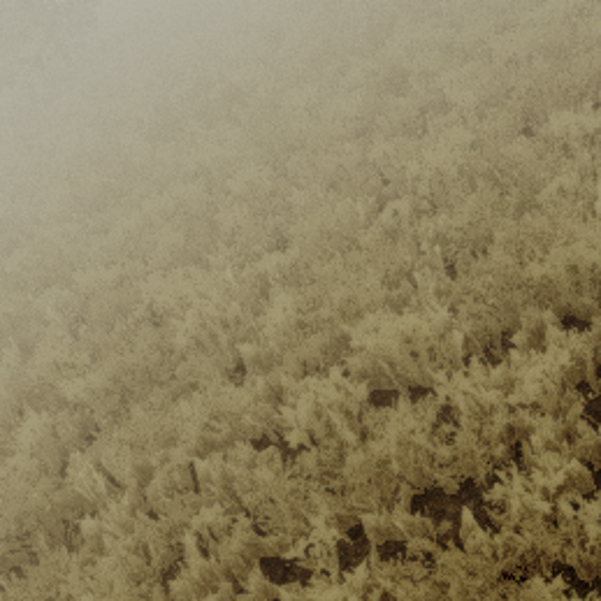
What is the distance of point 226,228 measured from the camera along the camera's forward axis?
8.90 metres

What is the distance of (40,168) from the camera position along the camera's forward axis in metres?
14.8

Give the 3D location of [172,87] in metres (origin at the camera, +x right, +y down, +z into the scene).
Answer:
(-2.55, -4.34, 15.81)

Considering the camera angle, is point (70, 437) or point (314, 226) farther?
point (314, 226)

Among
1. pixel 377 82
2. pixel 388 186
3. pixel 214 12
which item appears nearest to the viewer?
pixel 388 186

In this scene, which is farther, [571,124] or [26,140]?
[26,140]

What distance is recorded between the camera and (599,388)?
15.5 feet

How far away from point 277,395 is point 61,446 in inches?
82.9

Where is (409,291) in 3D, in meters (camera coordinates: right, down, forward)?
(0.91, -0.06, 6.00)

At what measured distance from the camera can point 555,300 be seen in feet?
17.3

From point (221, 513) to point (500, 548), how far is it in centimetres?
206

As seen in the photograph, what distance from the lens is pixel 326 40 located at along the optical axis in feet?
45.7

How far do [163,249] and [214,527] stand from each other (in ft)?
14.9

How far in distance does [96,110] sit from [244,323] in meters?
12.1

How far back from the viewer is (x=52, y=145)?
17.3 metres

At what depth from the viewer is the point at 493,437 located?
4.22 metres

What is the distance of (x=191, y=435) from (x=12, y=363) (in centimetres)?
329

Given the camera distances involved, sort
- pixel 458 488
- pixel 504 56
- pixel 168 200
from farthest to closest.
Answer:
pixel 168 200
pixel 504 56
pixel 458 488

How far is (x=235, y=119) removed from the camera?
12164mm

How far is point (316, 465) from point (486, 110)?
16.9 ft

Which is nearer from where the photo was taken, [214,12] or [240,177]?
[240,177]

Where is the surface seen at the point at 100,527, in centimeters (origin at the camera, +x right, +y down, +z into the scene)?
(-143, 167, 543)

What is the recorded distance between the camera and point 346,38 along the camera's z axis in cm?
1431
